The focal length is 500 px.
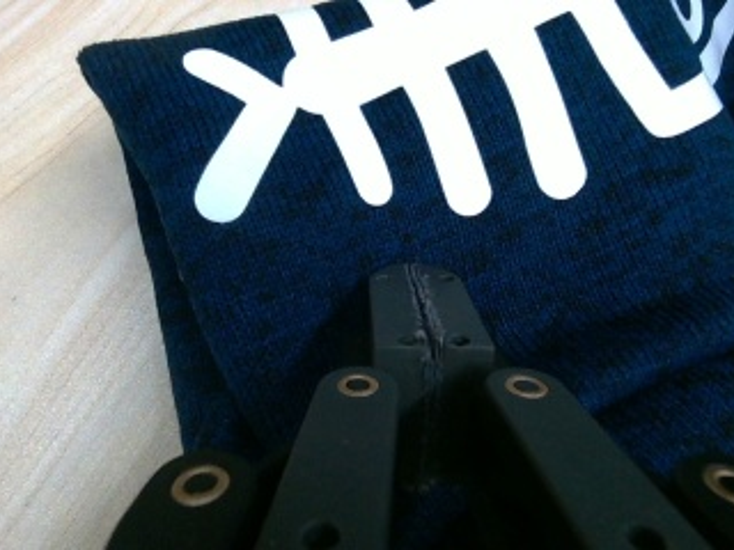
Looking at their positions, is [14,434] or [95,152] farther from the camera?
[95,152]

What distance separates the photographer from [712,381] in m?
0.096

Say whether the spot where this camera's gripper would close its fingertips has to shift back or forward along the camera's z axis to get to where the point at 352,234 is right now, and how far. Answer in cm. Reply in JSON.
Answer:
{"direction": "back", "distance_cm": 1.8}

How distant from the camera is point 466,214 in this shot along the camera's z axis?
0.320 ft

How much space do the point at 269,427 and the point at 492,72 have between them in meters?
0.094

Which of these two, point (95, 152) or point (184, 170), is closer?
point (184, 170)

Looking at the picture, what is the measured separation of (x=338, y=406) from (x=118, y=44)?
7.8 centimetres

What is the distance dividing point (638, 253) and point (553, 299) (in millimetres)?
19

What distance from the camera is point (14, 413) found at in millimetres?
110

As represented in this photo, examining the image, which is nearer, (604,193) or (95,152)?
(604,193)

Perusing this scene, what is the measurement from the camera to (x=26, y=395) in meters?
0.111

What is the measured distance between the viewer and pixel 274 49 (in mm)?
113

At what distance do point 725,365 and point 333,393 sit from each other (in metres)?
0.080

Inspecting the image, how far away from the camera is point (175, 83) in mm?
105

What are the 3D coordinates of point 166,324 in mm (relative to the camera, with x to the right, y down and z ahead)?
(-48, 12, 119)

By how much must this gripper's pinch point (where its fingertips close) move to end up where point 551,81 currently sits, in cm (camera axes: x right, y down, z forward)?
(3.4, -5.4, 0.5)

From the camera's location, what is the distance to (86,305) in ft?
0.392

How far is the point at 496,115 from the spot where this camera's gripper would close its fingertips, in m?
0.050

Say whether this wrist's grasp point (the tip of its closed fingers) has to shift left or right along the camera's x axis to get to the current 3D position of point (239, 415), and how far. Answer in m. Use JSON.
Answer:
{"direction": "left", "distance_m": 0.034}

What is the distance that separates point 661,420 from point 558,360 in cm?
2.2

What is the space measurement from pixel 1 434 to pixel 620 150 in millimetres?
146

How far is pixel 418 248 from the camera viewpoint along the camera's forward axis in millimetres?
97

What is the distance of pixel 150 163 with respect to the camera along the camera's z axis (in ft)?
0.302

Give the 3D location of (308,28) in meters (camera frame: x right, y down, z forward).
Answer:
(-0.014, -0.057, 0.115)

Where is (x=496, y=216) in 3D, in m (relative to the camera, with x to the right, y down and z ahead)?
(0.026, -0.012, 0.098)
